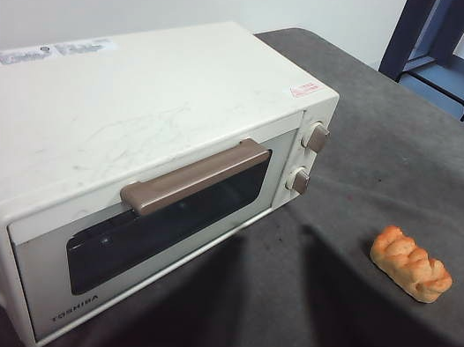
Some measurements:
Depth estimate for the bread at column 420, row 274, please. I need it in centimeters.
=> 51 cm, roughly.
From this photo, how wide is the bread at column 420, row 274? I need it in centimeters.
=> Roughly 6 cm.
